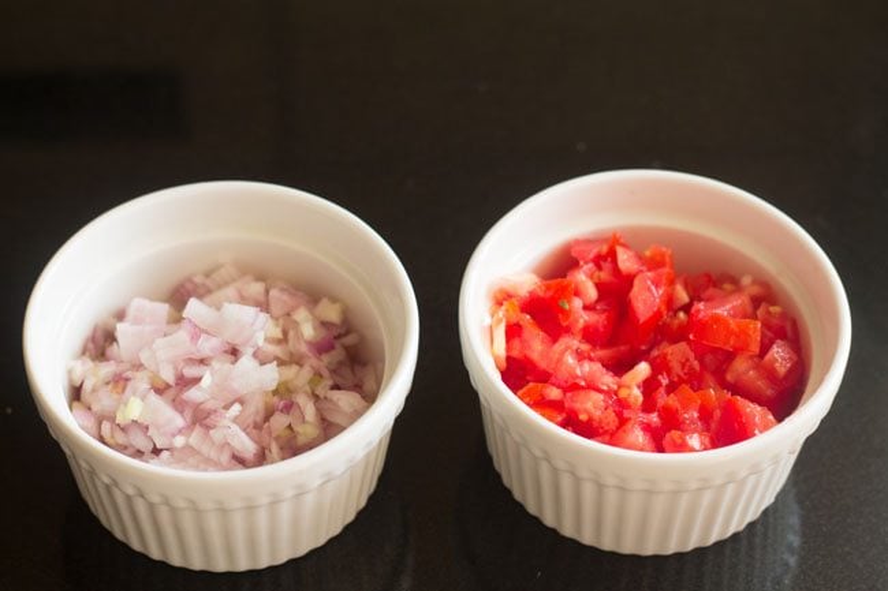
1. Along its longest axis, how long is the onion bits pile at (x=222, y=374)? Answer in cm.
approx. 7.0 cm
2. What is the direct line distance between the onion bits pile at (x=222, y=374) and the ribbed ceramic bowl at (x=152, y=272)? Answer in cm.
approx. 4.2 cm
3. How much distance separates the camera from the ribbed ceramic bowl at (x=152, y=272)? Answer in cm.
approx. 53.7 cm
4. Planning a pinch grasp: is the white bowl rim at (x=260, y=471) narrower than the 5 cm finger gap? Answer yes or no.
no
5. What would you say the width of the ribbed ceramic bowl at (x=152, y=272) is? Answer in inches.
approx. 3.6 in
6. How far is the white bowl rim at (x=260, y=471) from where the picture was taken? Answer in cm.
approx. 47.2 cm
